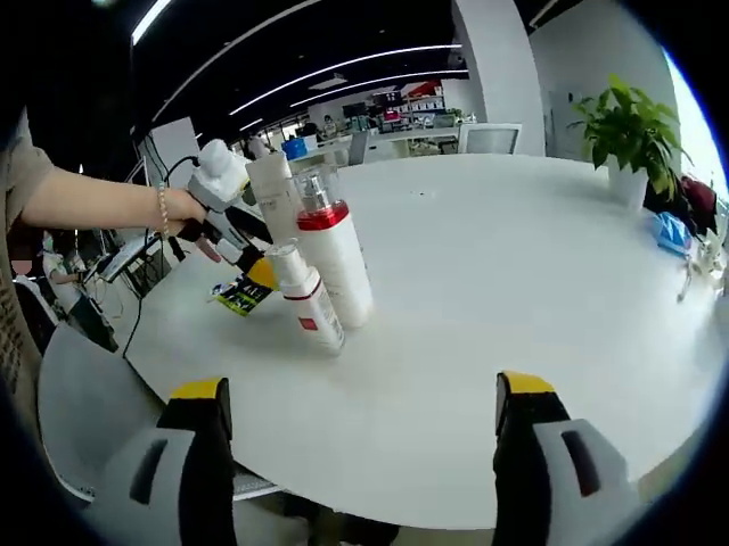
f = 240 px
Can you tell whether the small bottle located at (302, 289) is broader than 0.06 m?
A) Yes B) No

B) No

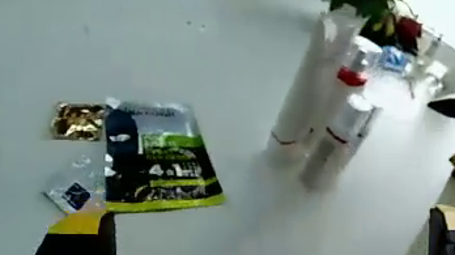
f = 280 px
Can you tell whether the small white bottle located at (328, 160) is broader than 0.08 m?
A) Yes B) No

B) No

